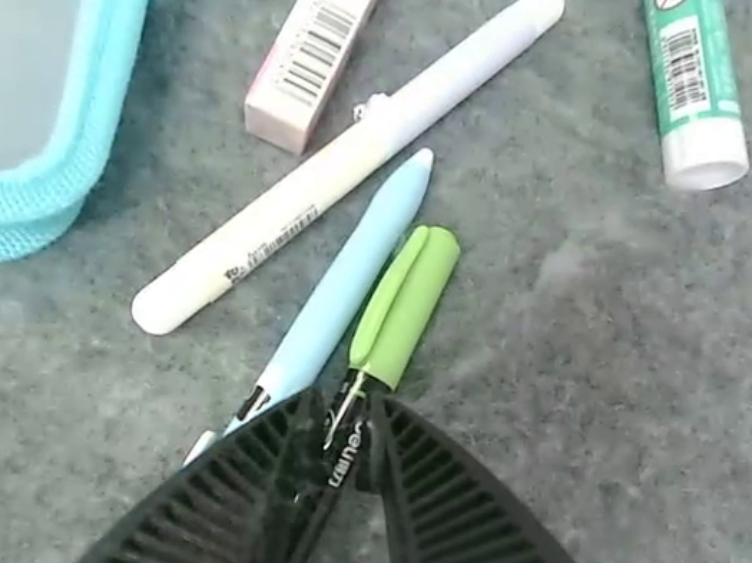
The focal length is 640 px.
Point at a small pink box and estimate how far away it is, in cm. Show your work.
Position in the image: (317, 53)
Endpoints: (280, 30), (345, 61)
Apparent span = √((345 - 280)² + (61 - 30)²) = 72 px
Physical span ≈ 1.7 cm
Distance from the camera = focal length × physical span / apparent span = 640 × 1.7 / 72 = 15.1 cm
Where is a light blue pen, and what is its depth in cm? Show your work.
Position in the image: (341, 288)
Endpoints: (318, 286), (357, 310)
Apparent span = √((357 - 318)² + (310 - 286)²) = 46 px
Physical span ≈ 1.1 cm
Distance from the camera = focal length × physical span / apparent span = 640 × 1.1 / 46 = 15.3 cm
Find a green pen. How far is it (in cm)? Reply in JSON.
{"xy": [398, 310], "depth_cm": 15.0}
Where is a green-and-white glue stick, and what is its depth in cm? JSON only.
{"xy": [688, 70], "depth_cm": 17.5}
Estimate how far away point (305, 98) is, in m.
0.159
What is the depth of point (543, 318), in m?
0.165
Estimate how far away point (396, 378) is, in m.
0.149
